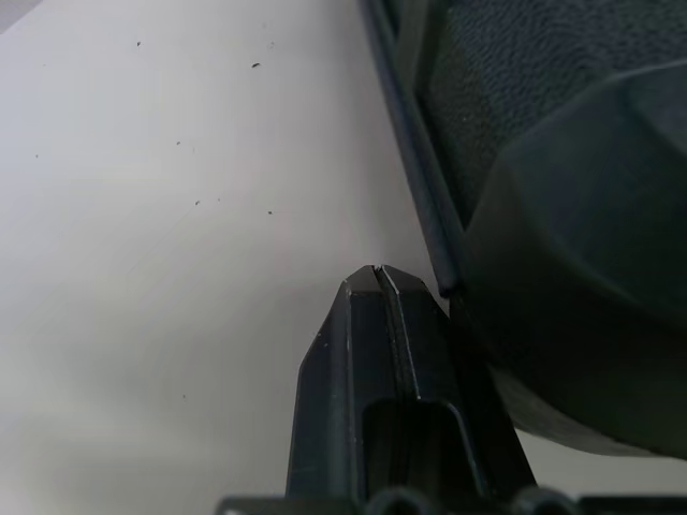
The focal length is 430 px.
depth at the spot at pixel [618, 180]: 6.5 centimeters.
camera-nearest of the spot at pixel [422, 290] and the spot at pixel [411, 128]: The spot at pixel [422, 290].
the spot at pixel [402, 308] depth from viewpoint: 7.2 centimeters.
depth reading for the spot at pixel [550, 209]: 6.9 centimeters.
